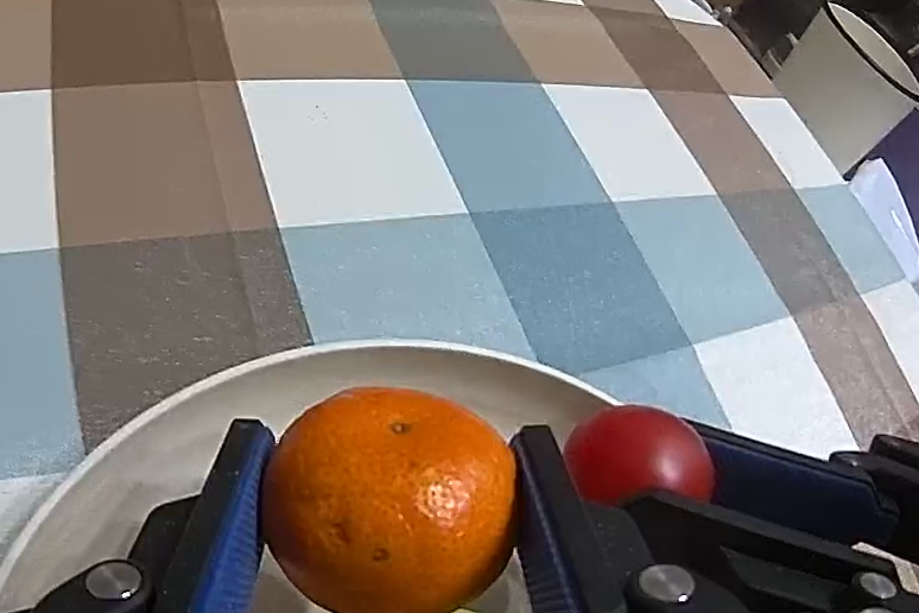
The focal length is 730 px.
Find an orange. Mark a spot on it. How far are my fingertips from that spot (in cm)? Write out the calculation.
Where the fingertips would meet: pixel (390, 443), depth ~ 13.1 cm
Orange: pixel (387, 498), depth ~ 9.8 cm
Forward = object depth - fingertip depth = 9.8 - 13.1 = -3.3 cm
Right of the fingertips ~ 0.0 cm
Down from the fingertips ~ -0.1 cm
Total distance = sqrt(forward**2 + right**2 + down**2) = sqrt((-3.3)**2 + 0.0**2 + (-0.1)**2) = 3.3 cm
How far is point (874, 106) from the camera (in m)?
0.989
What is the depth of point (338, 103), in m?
0.256
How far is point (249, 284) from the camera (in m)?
0.201
